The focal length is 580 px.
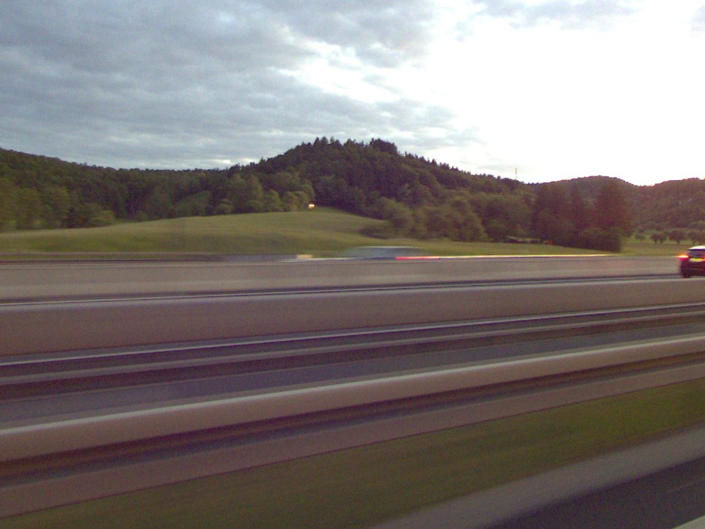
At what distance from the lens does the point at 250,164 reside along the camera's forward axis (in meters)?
5.11

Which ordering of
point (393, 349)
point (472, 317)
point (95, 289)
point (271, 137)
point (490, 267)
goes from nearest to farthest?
point (472, 317) → point (271, 137) → point (393, 349) → point (95, 289) → point (490, 267)

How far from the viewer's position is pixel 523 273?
25.7m

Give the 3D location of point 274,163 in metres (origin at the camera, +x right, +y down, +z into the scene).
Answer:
(-0.71, -0.88, 5.20)

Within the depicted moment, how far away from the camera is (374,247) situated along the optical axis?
73.9m

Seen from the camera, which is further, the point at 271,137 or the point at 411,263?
the point at 411,263

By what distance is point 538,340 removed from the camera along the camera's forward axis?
302 inches

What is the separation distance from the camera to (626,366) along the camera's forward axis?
414 cm

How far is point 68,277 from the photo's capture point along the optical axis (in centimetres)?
1645

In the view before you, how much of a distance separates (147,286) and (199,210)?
13.2 m

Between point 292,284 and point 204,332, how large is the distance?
17299 millimetres

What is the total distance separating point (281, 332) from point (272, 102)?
2.76m

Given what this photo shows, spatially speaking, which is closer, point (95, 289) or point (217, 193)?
point (217, 193)

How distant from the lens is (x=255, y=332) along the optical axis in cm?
280

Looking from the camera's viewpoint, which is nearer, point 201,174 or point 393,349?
point 201,174

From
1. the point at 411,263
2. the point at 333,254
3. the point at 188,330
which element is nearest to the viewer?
the point at 188,330

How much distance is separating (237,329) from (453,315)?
1351 millimetres

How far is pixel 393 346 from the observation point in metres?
6.69

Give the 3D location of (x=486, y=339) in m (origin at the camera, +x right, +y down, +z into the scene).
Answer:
(1.71, 0.92, 7.44)

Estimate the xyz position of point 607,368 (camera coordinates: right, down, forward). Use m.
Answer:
(1.75, 0.69, 4.02)

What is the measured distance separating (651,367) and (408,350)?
3.04 metres

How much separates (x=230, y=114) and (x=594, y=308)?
3368 millimetres

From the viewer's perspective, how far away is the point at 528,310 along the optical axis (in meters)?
3.74
